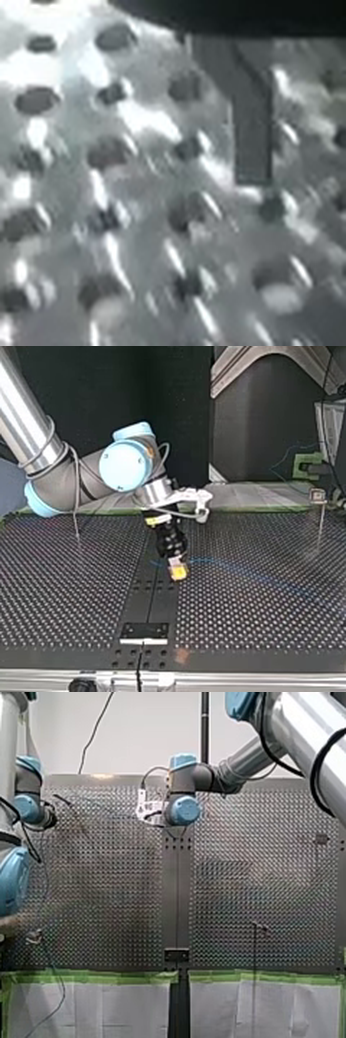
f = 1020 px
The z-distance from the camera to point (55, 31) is twenty centimetres.
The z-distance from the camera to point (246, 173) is seventeen centimetres.
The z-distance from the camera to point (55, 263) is seventeen centimetres.
